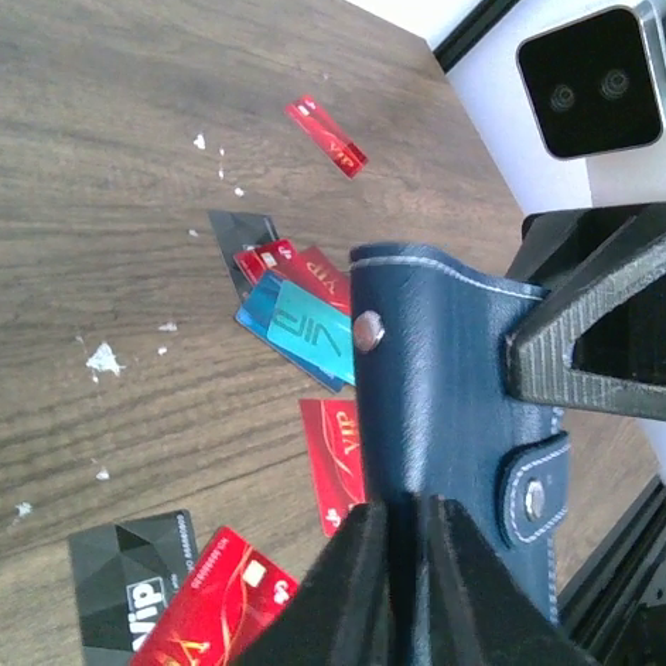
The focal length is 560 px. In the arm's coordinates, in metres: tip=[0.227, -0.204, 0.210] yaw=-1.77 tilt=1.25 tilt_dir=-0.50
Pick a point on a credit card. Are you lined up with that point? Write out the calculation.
Credit card: at (130, 566)
Going straight down, the gripper lands at: (408, 533)
Gap right in the picture ≈ 0.012 m (measured in the arm's xy plane; from this camera angle, the point appears left of the landing spot)
Gap up in the picture ≈ 0.043 m (measured in the arm's xy plane; from this camera angle, the point appears below the landing spot)
Picture right, in the arm's axes = (cos(yaw), sin(yaw)) = (cos(-1.77), sin(-1.77)) = (-0.198, -0.980)
Picture up, in the arm's axes = (-sin(yaw), cos(yaw)) = (0.980, -0.198)
Move = gap right × picture right + gap up × picture up = 0.012 × (-0.198, -0.980) + 0.043 × (0.980, -0.198) = (0.040, -0.020) m
Target = tip + move = (0.227, -0.204) + (0.040, -0.020) = (0.267, -0.224) m
Distance to move = √(0.040² + (-0.020)²) = 0.045 m
Lined up (within 0.02 m)? 0.045 ≥ 0.02, so no
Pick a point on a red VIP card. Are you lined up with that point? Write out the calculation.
Red VIP card: at (236, 591)
Going straight down, the gripper lands at: (408, 533)
Gap right in the picture ≈ 0.063 m (measured in the arm's xy plane; from this camera angle, the point appears left of the landing spot)
Gap up in the picture ≈ 0.041 m (measured in the arm's xy plane; from this camera angle, the point appears below the landing spot)
Picture right, in the arm's axes = (cos(yaw), sin(yaw)) = (cos(-1.77), sin(-1.77)) = (-0.198, -0.980)
Picture up, in the arm's axes = (-sin(yaw), cos(yaw)) = (0.980, -0.198)
Move = gap right × picture right + gap up × picture up = 0.063 × (-0.198, -0.980) + 0.041 × (0.980, -0.198) = (0.028, -0.070) m
Target = tip + move = (0.227, -0.204) + (0.028, -0.070) = (0.255, -0.274) m
Distance to move = √(0.028² + (-0.070)²) = 0.075 m
Lined up (within 0.02 m)? 0.075 ≥ 0.02, so no
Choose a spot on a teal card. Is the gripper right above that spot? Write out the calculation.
Teal card: at (308, 327)
Going straight down, the gripper lands at: (408, 533)
Gap right in the picture ≈ 0.079 m (measured in the arm's xy plane; from this camera angle, the point appears left of the landing spot)
Gap up in the picture ≈ 0.215 m
Picture right, in the arm's axes = (cos(yaw), sin(yaw)) = (cos(-1.77), sin(-1.77)) = (-0.198, -0.980)
Picture up, in the arm's axes = (-sin(yaw), cos(yaw)) = (0.980, -0.198)
Move = gap right × picture right + gap up × picture up = 0.079 × (-0.198, -0.980) + 0.215 × (0.980, -0.198) = (0.195, -0.120) m
Target = tip + move = (0.227, -0.204) + (0.195, -0.120) = (0.422, -0.324) m
Distance to move = √(0.195² + (-0.120)²) = 0.229 m
Lined up (within 0.02 m)? 0.229 ≥ 0.02, so no
